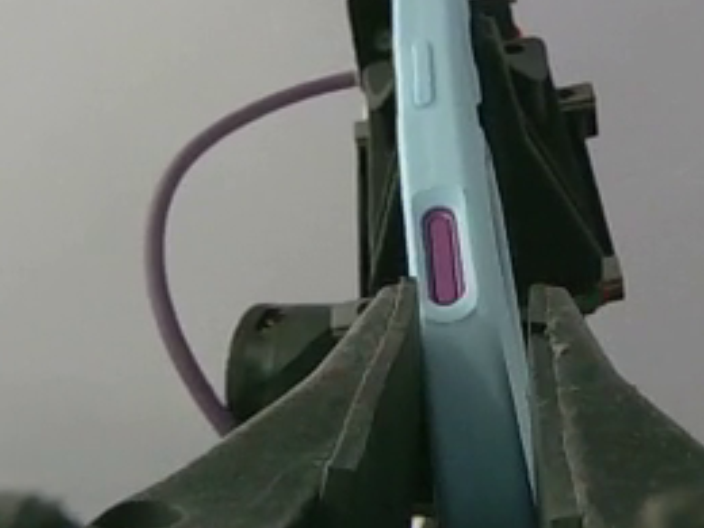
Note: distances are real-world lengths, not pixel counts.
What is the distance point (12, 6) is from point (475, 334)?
681 millimetres

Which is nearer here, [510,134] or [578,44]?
[510,134]

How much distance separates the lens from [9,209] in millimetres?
769

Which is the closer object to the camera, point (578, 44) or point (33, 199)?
point (578, 44)

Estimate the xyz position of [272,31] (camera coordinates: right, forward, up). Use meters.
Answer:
(-0.053, 0.728, 0.158)

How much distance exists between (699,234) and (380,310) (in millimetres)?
621

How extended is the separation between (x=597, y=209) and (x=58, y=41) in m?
0.538

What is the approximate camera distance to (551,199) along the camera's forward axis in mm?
250

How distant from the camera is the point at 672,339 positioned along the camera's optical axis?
0.724 m

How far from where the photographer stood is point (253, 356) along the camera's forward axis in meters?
0.382

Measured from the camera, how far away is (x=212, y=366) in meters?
0.764

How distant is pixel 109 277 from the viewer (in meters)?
0.768

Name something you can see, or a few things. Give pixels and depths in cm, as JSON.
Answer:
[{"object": "pink button", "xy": [445, 255], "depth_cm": 14.8}]

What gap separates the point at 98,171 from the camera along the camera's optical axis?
757mm

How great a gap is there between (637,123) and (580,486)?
660 mm

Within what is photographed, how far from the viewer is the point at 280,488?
0.085m

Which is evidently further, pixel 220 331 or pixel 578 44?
pixel 220 331

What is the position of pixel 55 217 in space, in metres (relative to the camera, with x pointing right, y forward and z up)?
(-0.199, 0.766, 0.033)
